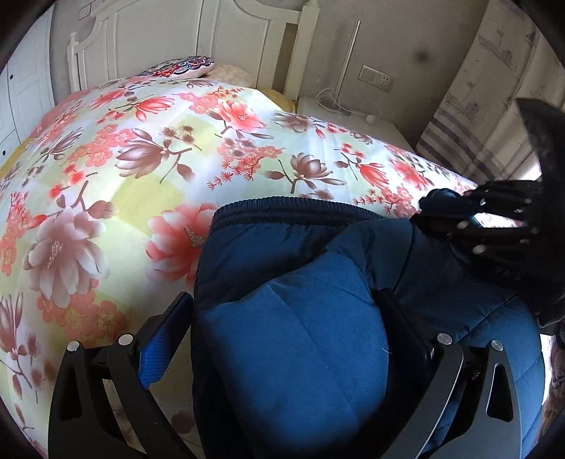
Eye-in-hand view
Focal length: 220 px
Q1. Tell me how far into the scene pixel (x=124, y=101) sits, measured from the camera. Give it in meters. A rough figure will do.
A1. It's roughly 0.20 m from the lens.

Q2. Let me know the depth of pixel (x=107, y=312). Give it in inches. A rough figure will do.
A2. Looks like 4 in.

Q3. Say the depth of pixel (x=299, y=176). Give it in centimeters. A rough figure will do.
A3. I'd estimate 24 cm.

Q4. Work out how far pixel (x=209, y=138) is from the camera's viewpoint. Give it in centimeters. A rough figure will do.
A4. It's roughly 23 cm from the lens.

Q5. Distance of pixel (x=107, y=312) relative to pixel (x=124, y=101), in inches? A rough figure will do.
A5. It's about 11 in.

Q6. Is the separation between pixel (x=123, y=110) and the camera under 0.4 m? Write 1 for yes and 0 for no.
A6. 1

